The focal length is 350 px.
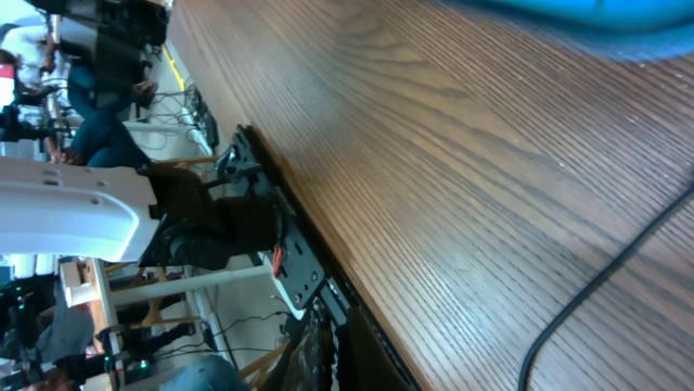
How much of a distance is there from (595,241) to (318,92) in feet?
0.934

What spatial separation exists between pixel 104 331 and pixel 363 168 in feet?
4.283

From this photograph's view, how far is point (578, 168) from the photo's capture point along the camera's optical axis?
0.212 m

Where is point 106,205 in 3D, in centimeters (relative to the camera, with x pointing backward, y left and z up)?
(-25.6, 17.4, -0.9)

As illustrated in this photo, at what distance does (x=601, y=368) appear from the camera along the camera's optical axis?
0.207 m

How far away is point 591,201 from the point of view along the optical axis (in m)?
0.208

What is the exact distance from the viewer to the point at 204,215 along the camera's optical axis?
12.19 inches

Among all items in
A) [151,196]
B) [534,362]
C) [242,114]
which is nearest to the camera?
[534,362]

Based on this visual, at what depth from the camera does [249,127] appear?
483mm

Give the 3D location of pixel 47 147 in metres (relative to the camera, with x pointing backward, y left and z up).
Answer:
(-1.953, 1.665, 0.260)

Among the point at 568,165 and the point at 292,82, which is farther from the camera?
the point at 292,82

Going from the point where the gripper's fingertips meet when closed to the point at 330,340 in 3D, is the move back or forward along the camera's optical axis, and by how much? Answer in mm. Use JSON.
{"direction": "back", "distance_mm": 21}

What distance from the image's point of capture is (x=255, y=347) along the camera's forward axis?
205.7 centimetres

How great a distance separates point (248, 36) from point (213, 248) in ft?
1.026

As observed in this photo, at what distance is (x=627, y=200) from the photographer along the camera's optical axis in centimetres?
19.6

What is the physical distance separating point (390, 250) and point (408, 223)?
0.104 ft

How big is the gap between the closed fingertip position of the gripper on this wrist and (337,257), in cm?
27.4

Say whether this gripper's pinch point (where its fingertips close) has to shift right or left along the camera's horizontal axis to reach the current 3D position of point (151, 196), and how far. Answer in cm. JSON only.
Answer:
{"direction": "left", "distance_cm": 15.8}

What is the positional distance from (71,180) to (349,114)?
23.5 centimetres

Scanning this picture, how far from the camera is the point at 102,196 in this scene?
0.257 metres

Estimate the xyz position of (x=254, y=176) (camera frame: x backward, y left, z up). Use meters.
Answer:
(-0.429, 0.109, 0.021)

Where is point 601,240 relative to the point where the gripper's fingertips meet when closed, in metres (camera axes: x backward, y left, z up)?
(-0.110, -0.152, 0.007)

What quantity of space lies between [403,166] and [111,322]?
4.413 feet

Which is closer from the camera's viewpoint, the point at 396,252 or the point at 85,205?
the point at 85,205

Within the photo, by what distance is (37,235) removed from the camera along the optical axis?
23.2 centimetres

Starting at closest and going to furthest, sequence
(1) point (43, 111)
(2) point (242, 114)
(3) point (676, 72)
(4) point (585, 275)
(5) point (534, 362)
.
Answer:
1. (3) point (676, 72)
2. (4) point (585, 275)
3. (5) point (534, 362)
4. (2) point (242, 114)
5. (1) point (43, 111)
